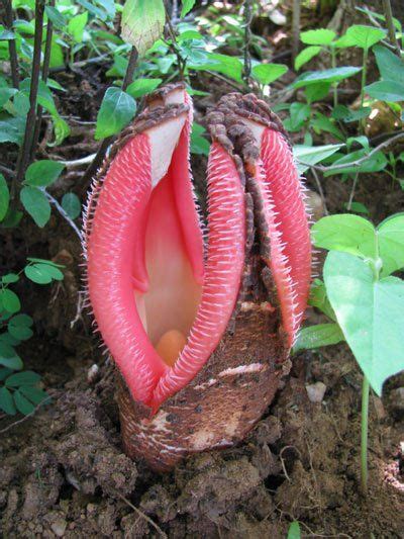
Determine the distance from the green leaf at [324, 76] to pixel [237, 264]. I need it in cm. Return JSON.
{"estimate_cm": 19.0}

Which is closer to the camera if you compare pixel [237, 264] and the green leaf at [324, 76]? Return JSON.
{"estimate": "pixel [237, 264]"}

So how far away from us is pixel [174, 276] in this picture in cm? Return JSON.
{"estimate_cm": 41.7}

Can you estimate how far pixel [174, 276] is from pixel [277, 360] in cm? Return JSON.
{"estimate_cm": 6.6}

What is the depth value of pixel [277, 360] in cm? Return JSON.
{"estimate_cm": 38.4}

